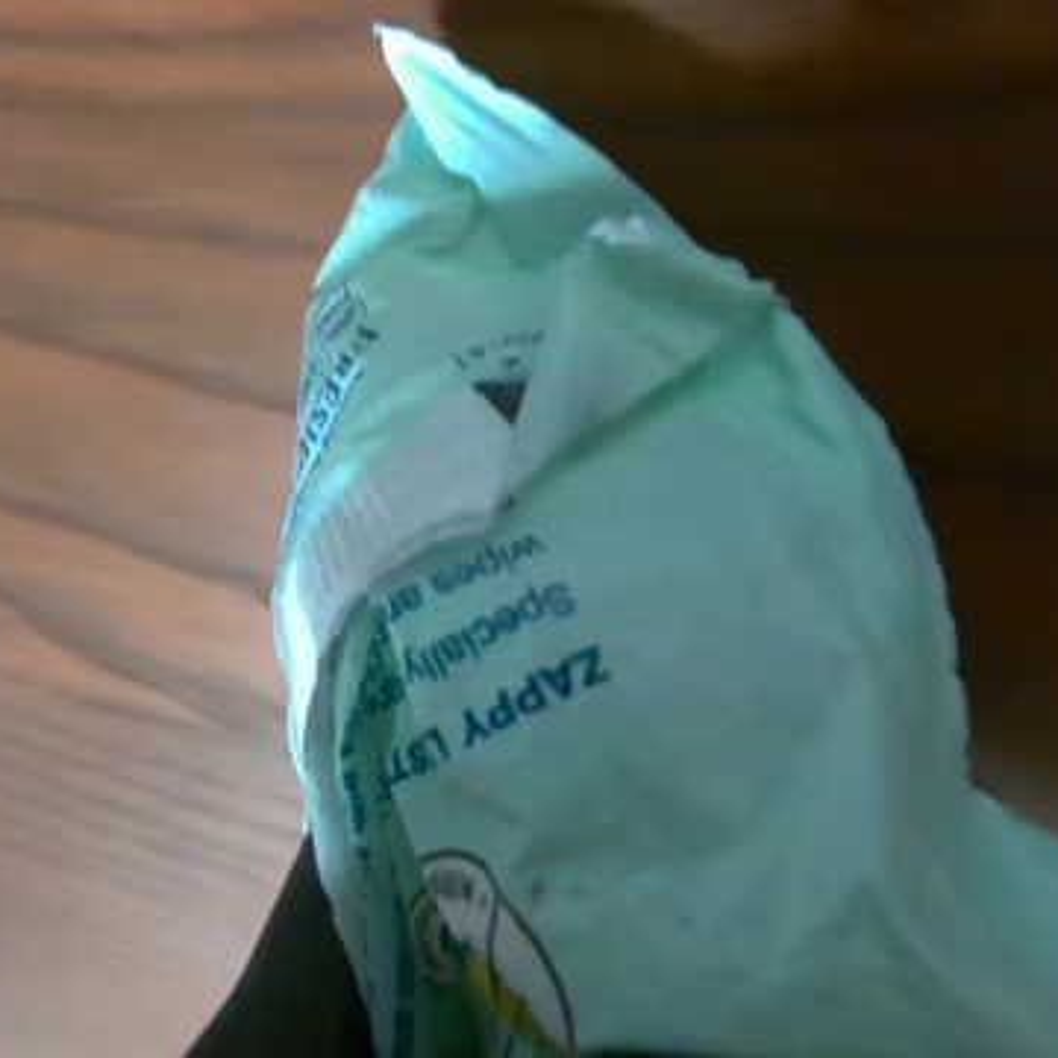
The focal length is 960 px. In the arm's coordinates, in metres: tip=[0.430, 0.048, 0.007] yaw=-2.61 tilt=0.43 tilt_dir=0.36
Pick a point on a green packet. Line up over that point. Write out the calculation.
Green packet: at (668, 850)
Where the gripper would land: (492, 778)
Offset right in the picture ≈ 0.026 m
Offset up in the picture ≈ 0.026 m, after correcting for the viewing angle (in raw pixels, the point is below the landing spot)
Picture right, in the arm's axes = (cos(yaw), sin(yaw)) = (cos(-2.61), sin(-2.61)) = (-0.862, -0.507)
Picture up, in the arm's axes = (-sin(yaw), cos(yaw)) = (0.507, -0.862)
Move = offset right · picture right + offset up · picture up = 0.026 · (-0.862, -0.507) + 0.026 · (0.507, -0.862) = (-0.009, -0.036) m
Target = tip + move = (0.430, 0.048) + (-0.009, -0.036) = (0.421, 0.012) m
Length of the move = √((-0.009)² + (-0.036)²) = 0.037 m
Lined up before moving (within 0.02 m)? 0.037 ≥ 0.02, so no
